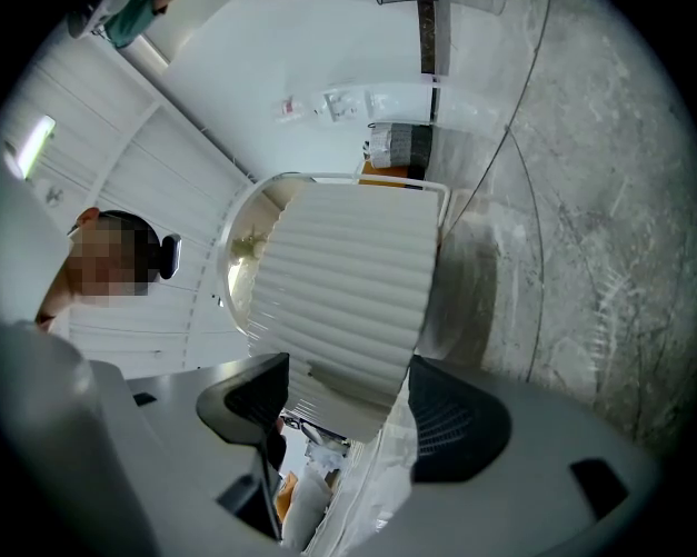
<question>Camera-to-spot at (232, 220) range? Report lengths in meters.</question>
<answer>0.32 m</answer>
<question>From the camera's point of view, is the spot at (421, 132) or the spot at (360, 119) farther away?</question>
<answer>the spot at (360, 119)</answer>
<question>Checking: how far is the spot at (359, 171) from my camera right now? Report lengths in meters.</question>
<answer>1.91 m</answer>
